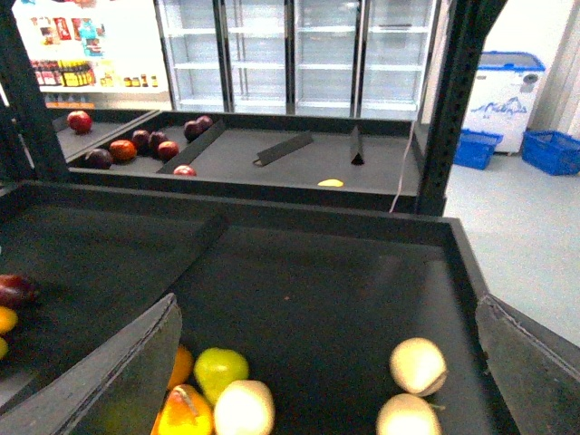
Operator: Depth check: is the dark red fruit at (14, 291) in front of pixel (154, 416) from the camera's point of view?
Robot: no
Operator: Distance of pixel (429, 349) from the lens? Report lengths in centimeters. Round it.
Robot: Roughly 51 cm from the viewpoint.
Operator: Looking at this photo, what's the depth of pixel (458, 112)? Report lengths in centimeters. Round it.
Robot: Its depth is about 74 cm.
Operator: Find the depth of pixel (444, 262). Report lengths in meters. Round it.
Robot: I'd estimate 0.80 m.
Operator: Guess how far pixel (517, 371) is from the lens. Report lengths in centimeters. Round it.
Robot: 8 cm or so.
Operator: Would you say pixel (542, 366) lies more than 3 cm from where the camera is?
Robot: yes
